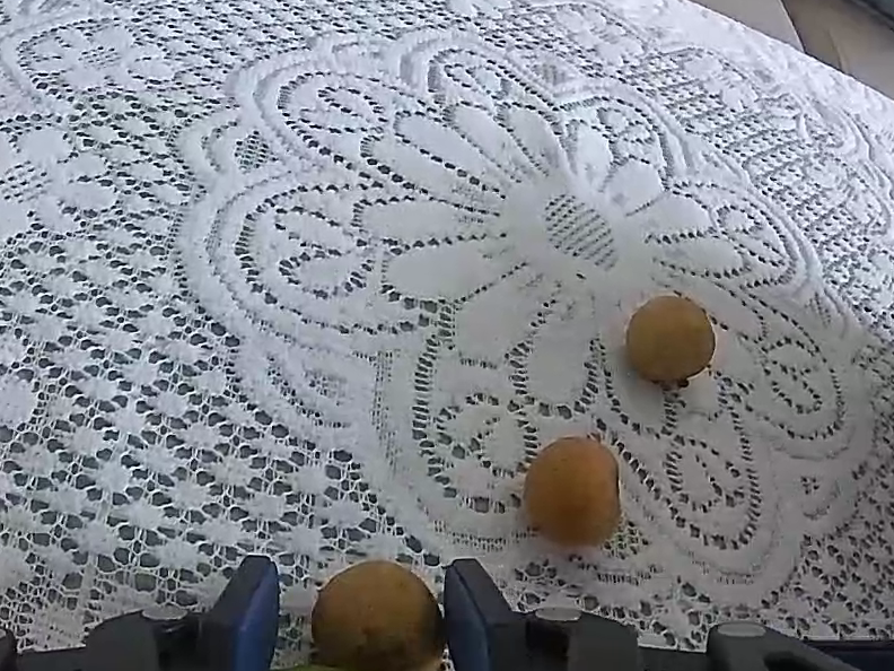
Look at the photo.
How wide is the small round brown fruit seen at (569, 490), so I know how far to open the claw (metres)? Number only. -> 0.022
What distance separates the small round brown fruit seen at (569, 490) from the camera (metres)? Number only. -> 0.188
